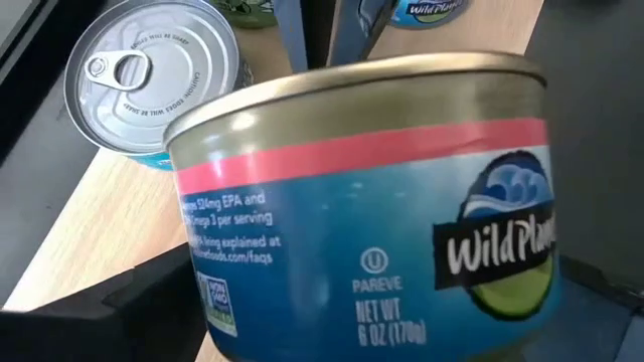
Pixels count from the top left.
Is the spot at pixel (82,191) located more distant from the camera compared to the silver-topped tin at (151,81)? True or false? True.
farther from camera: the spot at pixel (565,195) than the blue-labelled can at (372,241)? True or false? True.
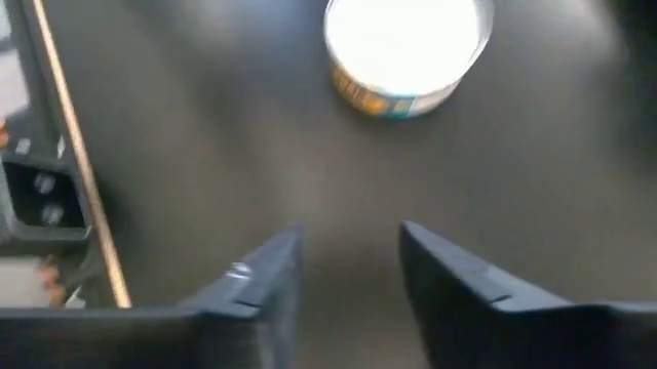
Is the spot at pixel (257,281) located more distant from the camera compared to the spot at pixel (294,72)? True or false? False.
